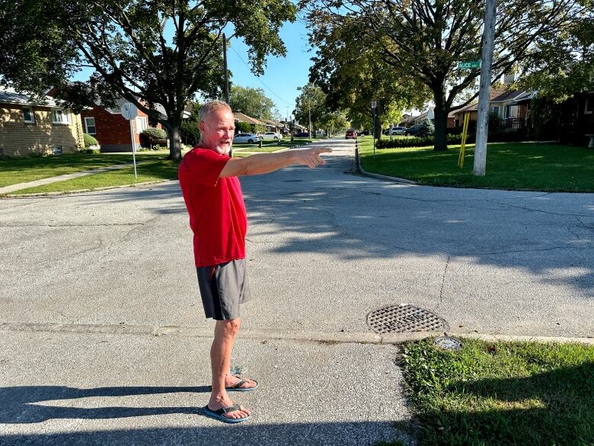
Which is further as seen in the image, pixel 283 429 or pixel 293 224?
pixel 293 224

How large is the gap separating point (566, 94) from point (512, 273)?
23.1 m

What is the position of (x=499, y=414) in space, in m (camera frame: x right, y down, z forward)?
(1.23, 1.16, 2.55)

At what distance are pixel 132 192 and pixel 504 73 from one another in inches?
843

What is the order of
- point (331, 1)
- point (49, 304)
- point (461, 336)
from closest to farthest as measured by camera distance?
point (461, 336) < point (49, 304) < point (331, 1)

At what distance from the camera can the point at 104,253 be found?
639 cm

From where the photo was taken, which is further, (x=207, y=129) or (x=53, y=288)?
(x=53, y=288)

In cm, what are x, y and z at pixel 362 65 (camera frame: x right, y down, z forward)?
(351, -846, 2259)

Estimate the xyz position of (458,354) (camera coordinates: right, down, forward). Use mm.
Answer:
(1247, 1020, 3244)

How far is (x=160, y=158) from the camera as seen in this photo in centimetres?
2720

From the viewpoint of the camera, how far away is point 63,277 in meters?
5.45

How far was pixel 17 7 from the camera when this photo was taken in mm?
17688

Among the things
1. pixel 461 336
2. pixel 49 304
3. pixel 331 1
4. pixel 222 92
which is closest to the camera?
pixel 461 336

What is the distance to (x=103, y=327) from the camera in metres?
4.01

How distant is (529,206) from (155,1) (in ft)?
63.6

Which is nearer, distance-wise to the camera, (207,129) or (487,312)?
(207,129)

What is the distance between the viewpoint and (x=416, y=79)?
2488cm

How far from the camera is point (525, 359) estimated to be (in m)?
3.15

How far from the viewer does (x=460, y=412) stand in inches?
102

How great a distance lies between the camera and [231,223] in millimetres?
2615

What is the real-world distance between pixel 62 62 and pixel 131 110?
24.0ft

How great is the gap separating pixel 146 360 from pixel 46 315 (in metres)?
1.65

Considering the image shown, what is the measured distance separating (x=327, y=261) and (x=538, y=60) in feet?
73.1
